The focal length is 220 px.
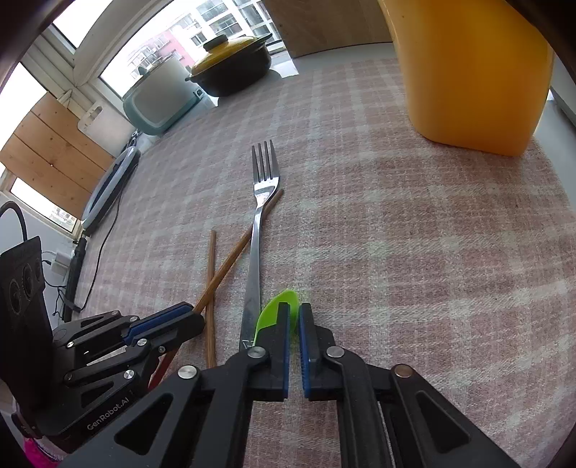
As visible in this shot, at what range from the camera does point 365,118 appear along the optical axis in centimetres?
17.6

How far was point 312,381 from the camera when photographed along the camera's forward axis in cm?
6.7

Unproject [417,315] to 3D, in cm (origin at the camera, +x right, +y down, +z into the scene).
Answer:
(7.0, 3.6, 10.3)

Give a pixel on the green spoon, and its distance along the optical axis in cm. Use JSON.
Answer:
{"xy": [270, 314], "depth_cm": 12.7}

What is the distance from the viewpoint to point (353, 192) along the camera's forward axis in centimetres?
14.9

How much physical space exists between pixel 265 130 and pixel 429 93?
17.8cm

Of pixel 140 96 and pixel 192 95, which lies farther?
pixel 192 95

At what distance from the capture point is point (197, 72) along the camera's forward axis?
28.7 centimetres

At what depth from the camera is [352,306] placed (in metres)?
0.120

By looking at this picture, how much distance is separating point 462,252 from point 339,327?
88 mm

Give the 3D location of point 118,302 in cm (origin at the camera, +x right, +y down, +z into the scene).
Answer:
(-22.5, 6.9, 22.0)

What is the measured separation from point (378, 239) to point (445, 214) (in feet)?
0.166

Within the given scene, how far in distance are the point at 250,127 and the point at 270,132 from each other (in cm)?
4.1

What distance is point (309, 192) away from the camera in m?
0.164

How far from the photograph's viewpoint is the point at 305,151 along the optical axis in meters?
0.185

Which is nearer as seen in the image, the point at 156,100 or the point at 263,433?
the point at 263,433

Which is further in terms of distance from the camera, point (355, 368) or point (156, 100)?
point (156, 100)

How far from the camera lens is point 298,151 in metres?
0.189
